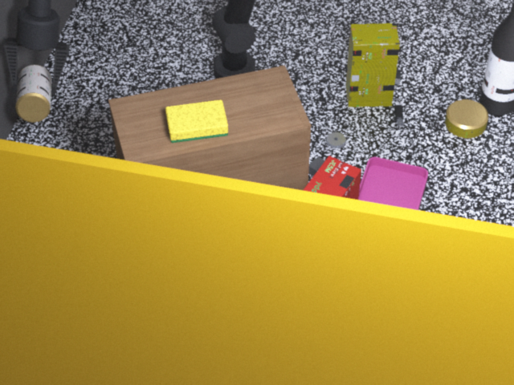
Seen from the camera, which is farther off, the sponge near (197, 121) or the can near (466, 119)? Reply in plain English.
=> Of the sponge near (197, 121) and the can near (466, 119), the one sitting further away is the can.
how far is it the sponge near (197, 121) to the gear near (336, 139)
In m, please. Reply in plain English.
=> The distance from the sponge near (197, 121) to the gear near (336, 139) is 0.48 m.
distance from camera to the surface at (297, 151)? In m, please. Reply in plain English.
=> In camera coordinates, the surface at (297, 151) has a depth of 1.93 m.
